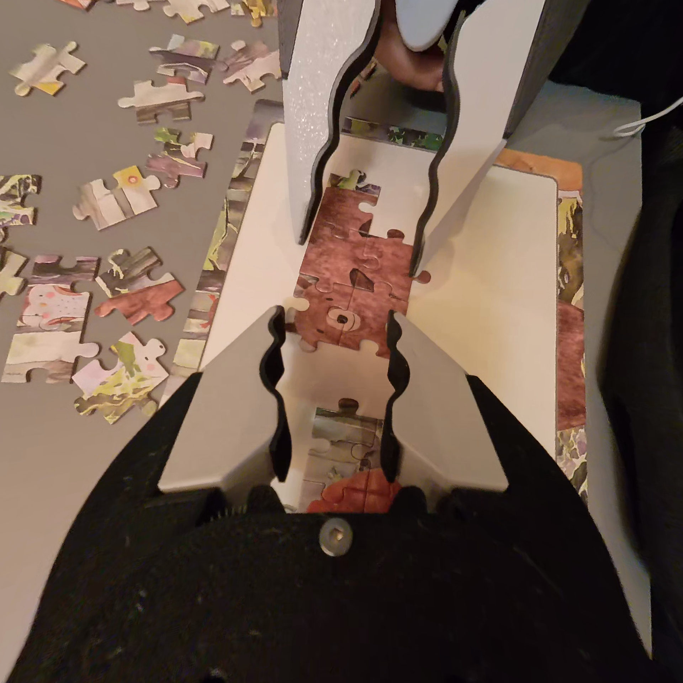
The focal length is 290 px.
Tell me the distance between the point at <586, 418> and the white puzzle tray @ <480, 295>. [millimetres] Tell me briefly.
roughly 85 millimeters
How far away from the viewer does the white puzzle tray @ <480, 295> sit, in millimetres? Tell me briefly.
Maybe 164 millimeters.
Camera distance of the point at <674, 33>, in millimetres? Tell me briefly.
Maybe 171 millimeters.
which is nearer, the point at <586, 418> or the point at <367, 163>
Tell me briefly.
The point at <586, 418> sits closer.
